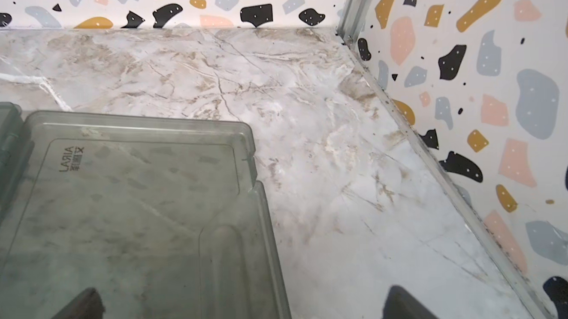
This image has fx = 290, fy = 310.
Relative to the jaws, the side-to-side position of the lid at (140, 217) is 83 mm to the left.
Looking down the gripper's axis, the fingertips are behind the lid at (140, 217) by 124 mm.
